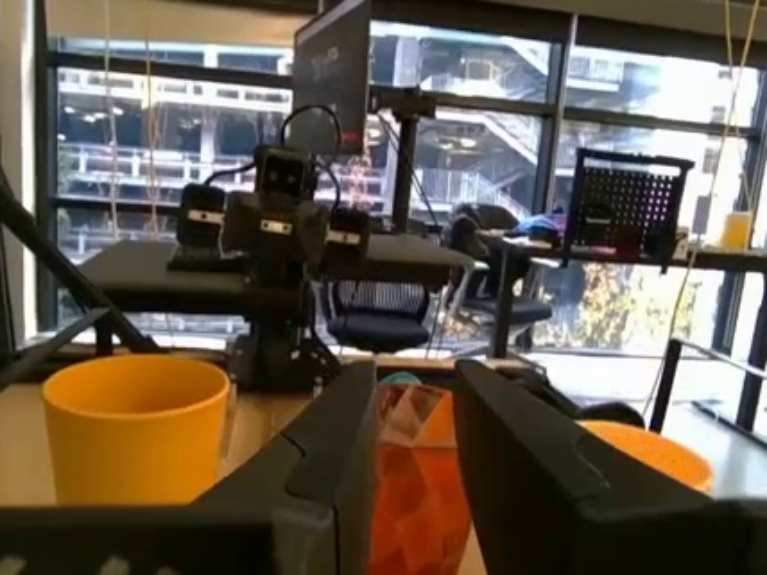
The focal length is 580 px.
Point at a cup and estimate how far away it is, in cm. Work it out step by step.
Location: (128, 423)
Opposite edges: (47, 429), (223, 429)
Apparent size = 223 - 47 = 176 px
Physical size ≈ 7.5 cm
Distance from the camera = focal length · physical size / apparent size = 580 · 7.5 / 176 = 24.7 cm
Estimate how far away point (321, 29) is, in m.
1.35
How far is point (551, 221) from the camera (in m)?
2.75
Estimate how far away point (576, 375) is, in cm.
379.7
